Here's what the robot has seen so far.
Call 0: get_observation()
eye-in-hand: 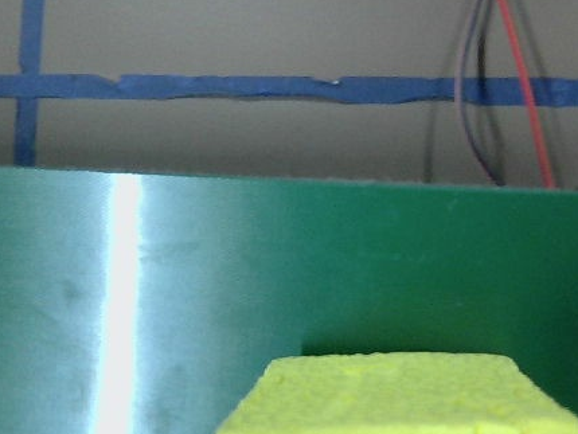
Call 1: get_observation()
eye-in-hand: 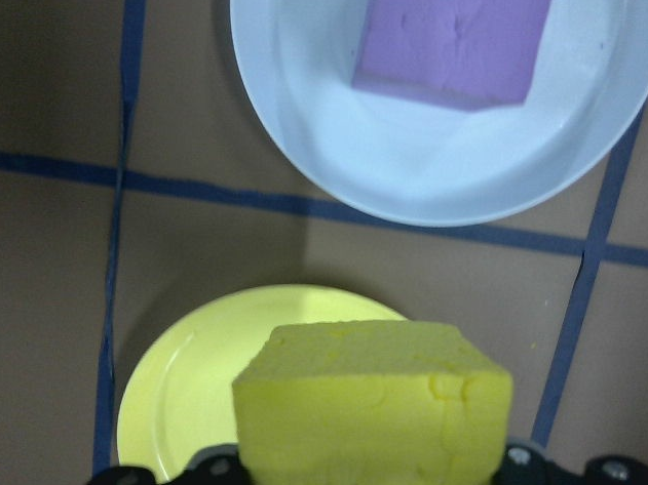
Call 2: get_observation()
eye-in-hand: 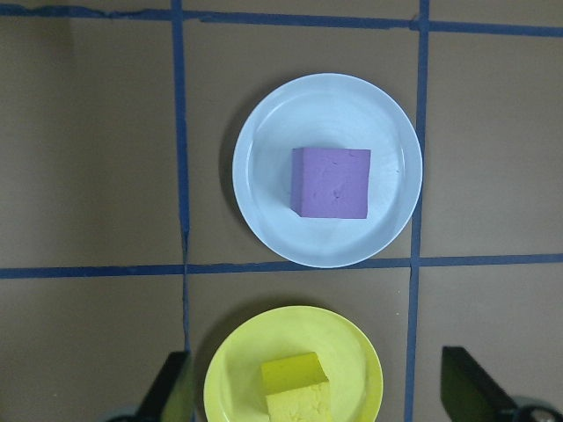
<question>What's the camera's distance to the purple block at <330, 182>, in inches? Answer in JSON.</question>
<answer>{"value_in": 14.1}</answer>
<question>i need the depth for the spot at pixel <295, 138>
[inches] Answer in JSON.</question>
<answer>{"value_in": 16.1}</answer>
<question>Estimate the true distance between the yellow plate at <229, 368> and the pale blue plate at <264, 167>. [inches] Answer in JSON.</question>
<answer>{"value_in": 8.5}</answer>
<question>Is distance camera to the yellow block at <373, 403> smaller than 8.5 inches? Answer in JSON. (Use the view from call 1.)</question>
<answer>{"value": true}</answer>
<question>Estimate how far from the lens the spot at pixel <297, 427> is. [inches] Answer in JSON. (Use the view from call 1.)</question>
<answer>{"value_in": 4.3}</answer>
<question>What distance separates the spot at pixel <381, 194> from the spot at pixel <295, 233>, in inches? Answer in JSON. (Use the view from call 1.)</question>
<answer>{"value_in": 1.9}</answer>
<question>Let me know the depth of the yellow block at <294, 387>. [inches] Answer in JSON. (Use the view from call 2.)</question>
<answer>{"value_in": 15.5}</answer>
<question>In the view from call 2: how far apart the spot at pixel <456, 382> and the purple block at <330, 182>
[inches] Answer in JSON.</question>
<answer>{"value_in": 9.5}</answer>
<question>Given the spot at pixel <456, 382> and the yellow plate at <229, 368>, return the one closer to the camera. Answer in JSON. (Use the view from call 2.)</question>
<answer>{"value": "spot at pixel <456, 382>"}</answer>
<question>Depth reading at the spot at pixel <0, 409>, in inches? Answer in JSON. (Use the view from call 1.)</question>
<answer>{"value_in": 10.7}</answer>
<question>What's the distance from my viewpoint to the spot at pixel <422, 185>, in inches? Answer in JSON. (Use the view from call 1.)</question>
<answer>{"value_in": 9.1}</answer>
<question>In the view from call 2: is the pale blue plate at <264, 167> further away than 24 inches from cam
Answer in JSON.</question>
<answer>{"value": false}</answer>
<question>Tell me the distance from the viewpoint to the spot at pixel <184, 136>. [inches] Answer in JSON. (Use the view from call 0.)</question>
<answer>{"value_in": 9.9}</answer>
